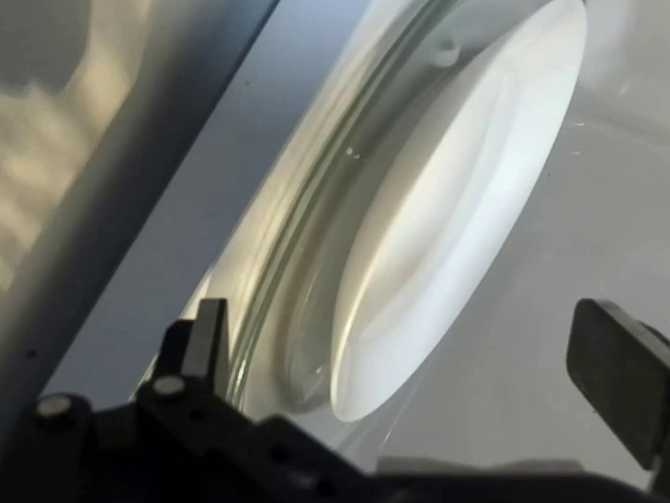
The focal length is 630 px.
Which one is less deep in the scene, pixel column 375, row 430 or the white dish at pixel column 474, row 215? the white dish at pixel column 474, row 215
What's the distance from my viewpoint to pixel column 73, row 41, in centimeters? roughly 14.6 cm
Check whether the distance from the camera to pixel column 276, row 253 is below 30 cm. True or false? true
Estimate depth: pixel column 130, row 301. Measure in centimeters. roughly 17.4 cm
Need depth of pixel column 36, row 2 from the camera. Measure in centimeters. roughly 13.3 cm
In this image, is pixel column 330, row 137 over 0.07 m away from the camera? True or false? true
